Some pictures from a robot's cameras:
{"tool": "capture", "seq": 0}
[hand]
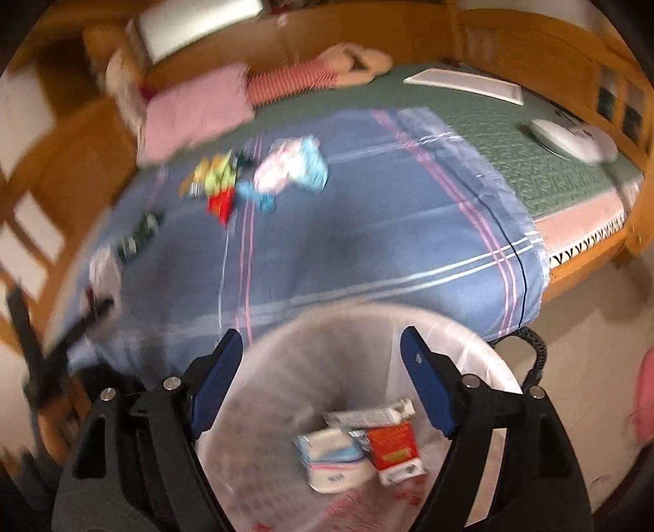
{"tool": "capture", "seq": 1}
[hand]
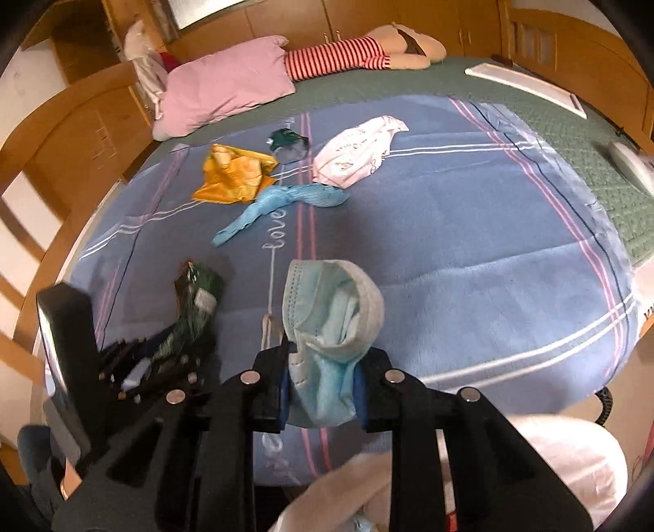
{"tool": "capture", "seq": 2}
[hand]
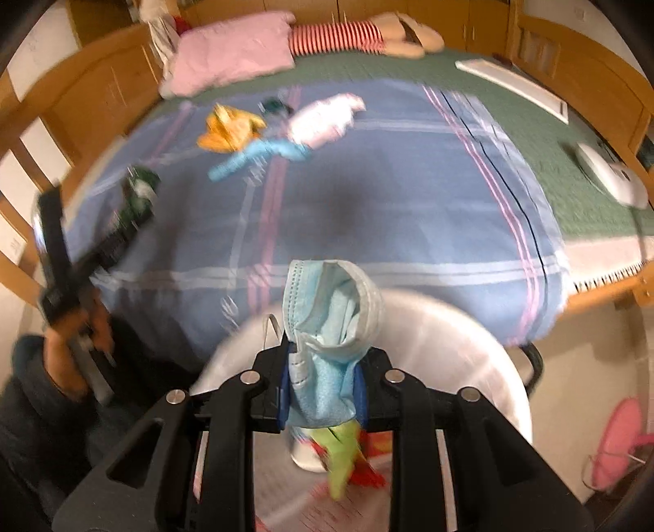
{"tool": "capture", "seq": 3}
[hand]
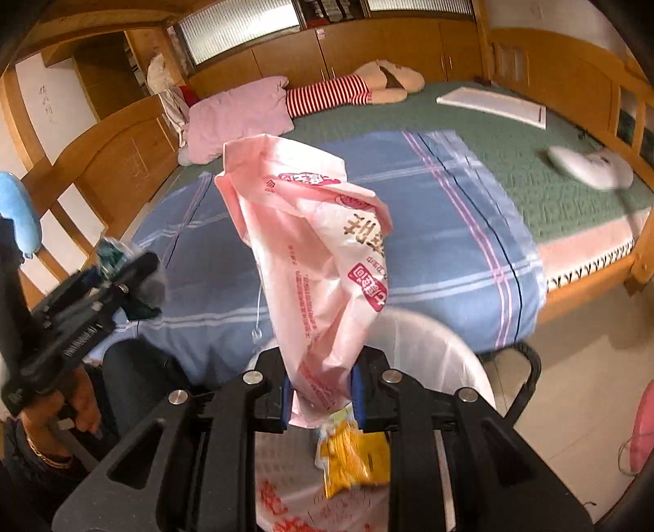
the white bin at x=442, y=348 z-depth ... 0.229 metres
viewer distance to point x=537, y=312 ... 0.284 metres
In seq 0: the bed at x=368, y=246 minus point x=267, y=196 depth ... -0.099 metres
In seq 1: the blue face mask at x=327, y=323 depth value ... 0.097 metres
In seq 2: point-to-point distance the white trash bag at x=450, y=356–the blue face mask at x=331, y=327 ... 0.154 metres
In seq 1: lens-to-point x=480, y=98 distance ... 0.455 metres
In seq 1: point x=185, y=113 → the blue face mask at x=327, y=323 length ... 0.930 metres
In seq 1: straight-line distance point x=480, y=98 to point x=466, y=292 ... 0.602 metres
